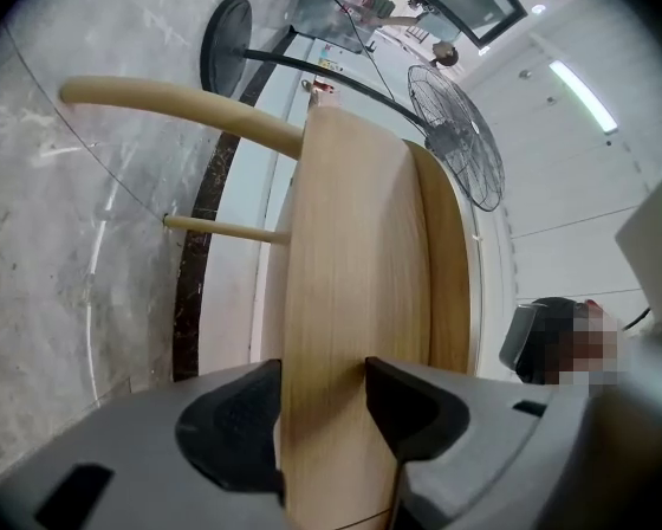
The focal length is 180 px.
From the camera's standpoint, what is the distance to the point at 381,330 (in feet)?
0.340

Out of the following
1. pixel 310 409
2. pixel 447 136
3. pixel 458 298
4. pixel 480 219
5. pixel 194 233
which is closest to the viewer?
pixel 310 409

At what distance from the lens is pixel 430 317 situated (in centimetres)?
11.8

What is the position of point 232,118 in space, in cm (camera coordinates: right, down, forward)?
(-9.0, -13.9, 12.7)

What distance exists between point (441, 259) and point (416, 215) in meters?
0.038

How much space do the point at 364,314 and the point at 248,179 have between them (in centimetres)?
77.1

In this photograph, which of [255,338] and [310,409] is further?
[255,338]

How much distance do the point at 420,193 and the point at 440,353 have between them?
12.5cm

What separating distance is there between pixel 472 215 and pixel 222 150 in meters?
2.533

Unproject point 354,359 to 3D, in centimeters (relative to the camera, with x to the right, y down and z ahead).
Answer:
(1.4, 5.4, 9.5)

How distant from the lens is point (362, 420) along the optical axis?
0.293 ft

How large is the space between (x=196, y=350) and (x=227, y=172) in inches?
27.60

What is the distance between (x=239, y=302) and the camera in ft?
1.858

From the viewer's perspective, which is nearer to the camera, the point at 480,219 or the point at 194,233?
the point at 194,233

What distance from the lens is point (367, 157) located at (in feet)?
0.402

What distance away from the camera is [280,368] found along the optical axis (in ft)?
0.266

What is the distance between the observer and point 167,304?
0.418 m

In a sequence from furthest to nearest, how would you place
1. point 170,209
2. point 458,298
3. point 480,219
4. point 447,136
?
point 480,219
point 447,136
point 170,209
point 458,298

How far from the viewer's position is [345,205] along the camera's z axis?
0.109 metres

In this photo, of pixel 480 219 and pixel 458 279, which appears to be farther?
pixel 480 219

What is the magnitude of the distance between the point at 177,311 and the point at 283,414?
24.98 inches

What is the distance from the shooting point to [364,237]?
0.359 ft

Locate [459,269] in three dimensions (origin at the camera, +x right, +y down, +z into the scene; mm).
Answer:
(99, 3, 122)
